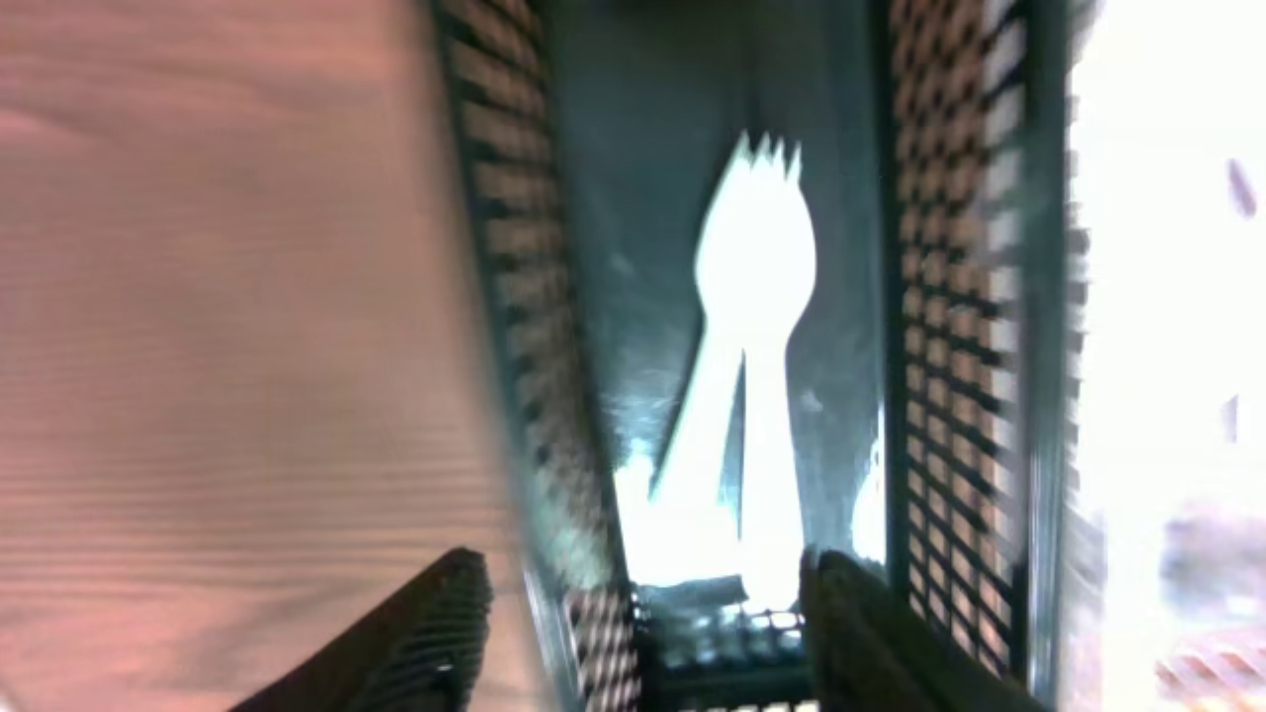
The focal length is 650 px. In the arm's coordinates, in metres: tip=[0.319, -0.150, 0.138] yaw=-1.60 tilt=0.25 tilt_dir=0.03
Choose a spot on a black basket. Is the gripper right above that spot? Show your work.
Black basket: at (938, 70)
Spot straight below the gripper: (641, 368)
Error right in the image ≈ 0.080 m
Error up in the image ≈ 0.093 m
Image right, in the arm's axes = (cos(yaw), sin(yaw)) = (cos(-1.60), sin(-1.60)) = (-0.029, -1.000)
Image up, in the arm's axes = (-sin(yaw), cos(yaw)) = (1.000, -0.029)
Move = error right × image right + error up × image up = 0.080 × (-0.029, -1.000) + 0.093 × (1.000, -0.029) = (0.091, -0.083) m
Goal = tip + move = (0.319, -0.150) + (0.091, -0.083) = (0.410, -0.233) m
Distance to move = √(0.091² + (-0.083)²) = 0.123 m
Lined up (within 0.02 m)? 0.123 ≥ 0.02, so no
